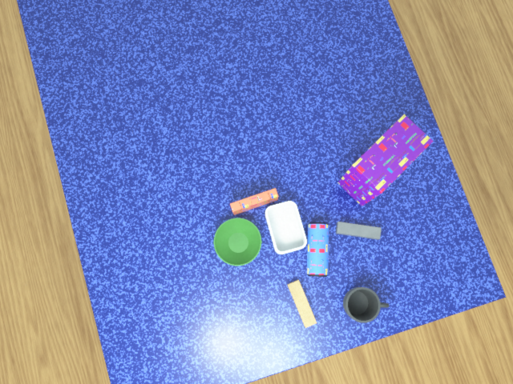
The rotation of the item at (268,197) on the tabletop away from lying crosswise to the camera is 19 deg.
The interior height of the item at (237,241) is 3 centimetres.
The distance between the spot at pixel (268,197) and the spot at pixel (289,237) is 13 centimetres.
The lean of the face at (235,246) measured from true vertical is 89 deg.
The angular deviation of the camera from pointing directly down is 10 deg.
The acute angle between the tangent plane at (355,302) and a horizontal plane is 0 deg.
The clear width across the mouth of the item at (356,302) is 7 centimetres.
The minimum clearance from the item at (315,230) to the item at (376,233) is 2 centimetres.
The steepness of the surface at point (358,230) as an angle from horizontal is 0 deg.
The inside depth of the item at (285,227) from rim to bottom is 5 centimetres.
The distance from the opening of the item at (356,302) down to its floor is 8 centimetres.
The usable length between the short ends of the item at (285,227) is 11 centimetres.
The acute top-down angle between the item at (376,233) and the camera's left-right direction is 8 deg.
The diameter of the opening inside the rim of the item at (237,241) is 11 centimetres.
